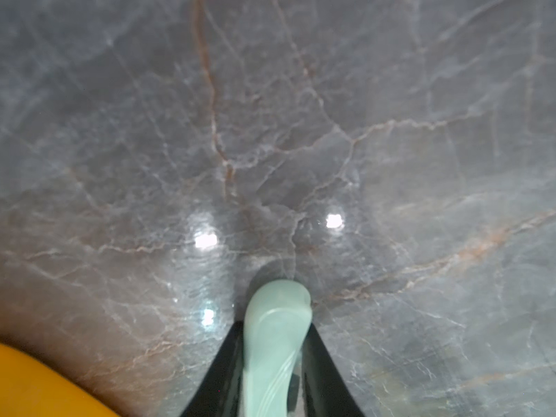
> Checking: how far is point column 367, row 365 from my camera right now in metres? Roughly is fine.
0.12 m
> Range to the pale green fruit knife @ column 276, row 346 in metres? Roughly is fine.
0.09 m
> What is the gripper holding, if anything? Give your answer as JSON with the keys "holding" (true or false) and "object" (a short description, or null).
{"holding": true, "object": "pale green object with a rounded end"}
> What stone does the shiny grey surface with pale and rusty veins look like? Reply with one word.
Marble
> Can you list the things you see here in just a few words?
Dark gripper fingers, pale green rounded object, orange-yellow curved edge, grey veined surface
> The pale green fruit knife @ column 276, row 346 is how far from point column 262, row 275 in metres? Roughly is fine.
0.03 m
